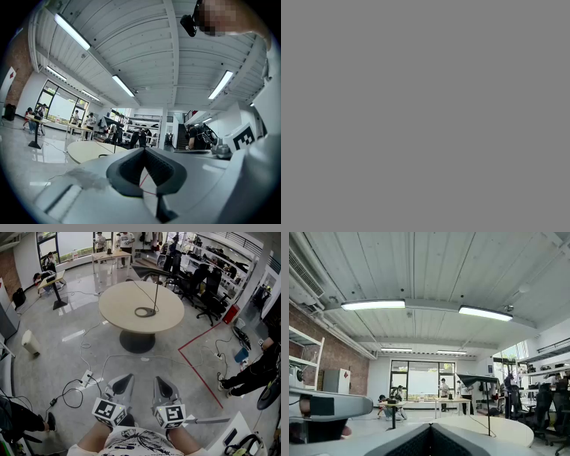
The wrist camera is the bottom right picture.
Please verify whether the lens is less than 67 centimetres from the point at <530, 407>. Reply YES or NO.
NO
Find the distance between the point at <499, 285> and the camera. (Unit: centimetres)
Close to 156.7 centimetres.
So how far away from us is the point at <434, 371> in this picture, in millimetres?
Maybe 4423 millimetres.
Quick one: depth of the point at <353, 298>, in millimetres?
I'd estimate 1877 millimetres.
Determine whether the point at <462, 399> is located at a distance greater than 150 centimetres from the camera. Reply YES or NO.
YES
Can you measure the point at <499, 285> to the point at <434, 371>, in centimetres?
roughly 362.8 centimetres
